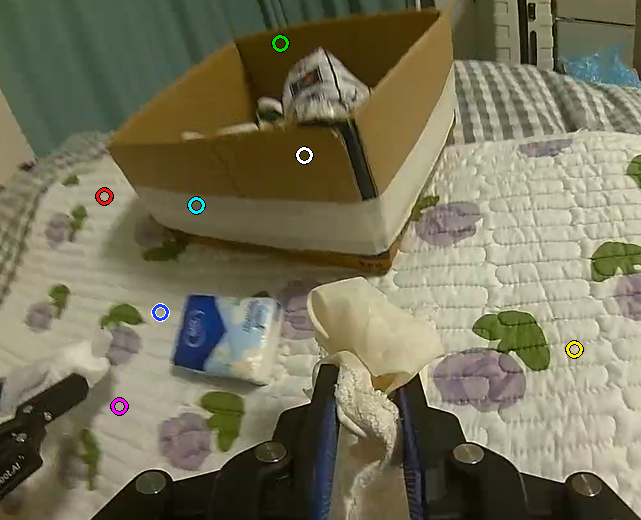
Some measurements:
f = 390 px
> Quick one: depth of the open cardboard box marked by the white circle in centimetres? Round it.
Depth: 18 centimetres.
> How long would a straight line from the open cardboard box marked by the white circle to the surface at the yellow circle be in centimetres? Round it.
Around 17 centimetres.
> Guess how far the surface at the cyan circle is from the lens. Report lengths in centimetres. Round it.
The camera is 26 centimetres from the surface at the cyan circle.
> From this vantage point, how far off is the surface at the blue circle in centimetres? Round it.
Approximately 30 centimetres.
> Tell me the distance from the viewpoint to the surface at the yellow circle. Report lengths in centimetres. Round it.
Around 17 centimetres.
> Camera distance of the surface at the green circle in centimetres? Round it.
That's 33 centimetres.
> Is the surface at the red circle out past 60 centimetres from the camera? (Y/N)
N.
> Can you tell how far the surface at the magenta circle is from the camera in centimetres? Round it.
Around 25 centimetres.
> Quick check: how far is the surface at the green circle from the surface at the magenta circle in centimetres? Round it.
Roughly 34 centimetres.
